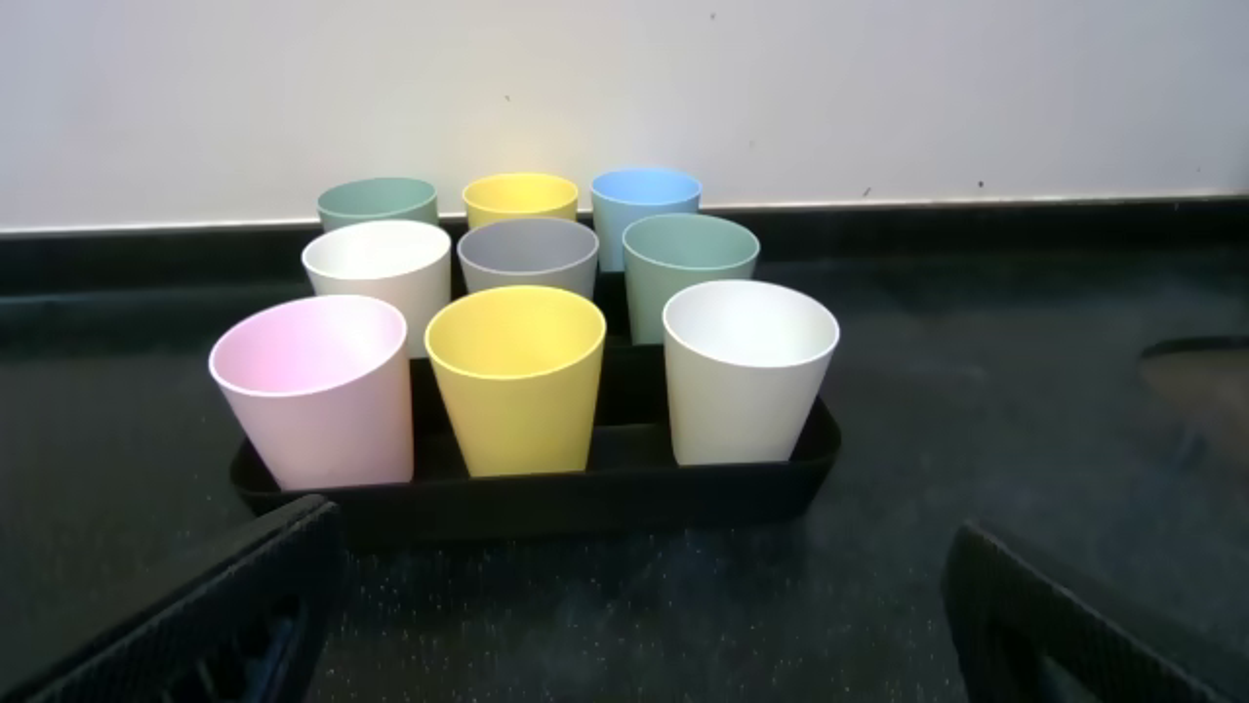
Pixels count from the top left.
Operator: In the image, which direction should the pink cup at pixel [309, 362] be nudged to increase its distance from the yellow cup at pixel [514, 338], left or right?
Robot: Left.
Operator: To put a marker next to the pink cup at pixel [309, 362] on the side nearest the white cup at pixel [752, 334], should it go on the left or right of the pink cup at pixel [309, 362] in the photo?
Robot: Right.
